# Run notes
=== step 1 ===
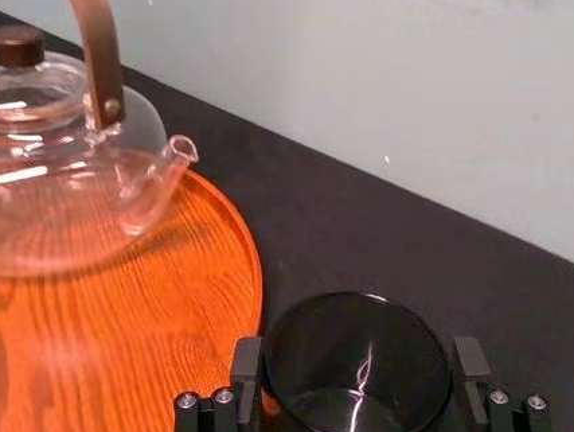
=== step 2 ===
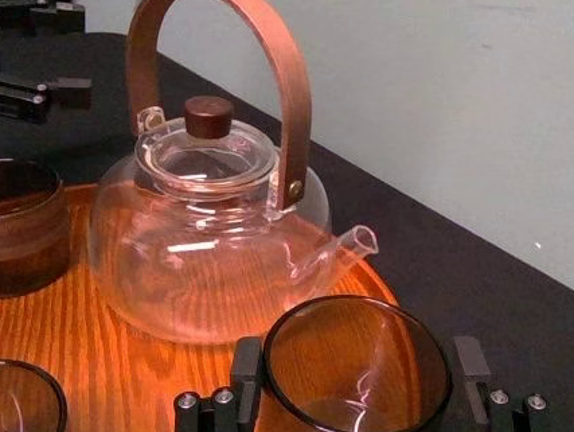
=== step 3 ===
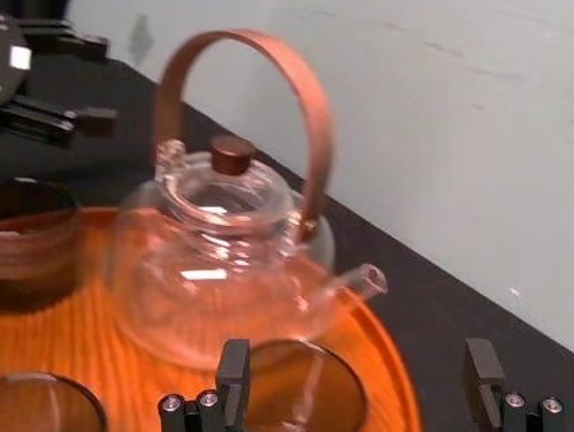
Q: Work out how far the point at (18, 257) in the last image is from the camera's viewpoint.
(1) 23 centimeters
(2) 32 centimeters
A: 2
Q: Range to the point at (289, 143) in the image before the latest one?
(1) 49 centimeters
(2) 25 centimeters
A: 2
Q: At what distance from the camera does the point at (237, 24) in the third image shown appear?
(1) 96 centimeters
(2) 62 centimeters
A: 2
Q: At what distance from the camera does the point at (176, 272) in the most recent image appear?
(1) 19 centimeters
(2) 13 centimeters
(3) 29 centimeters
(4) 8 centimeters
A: 3
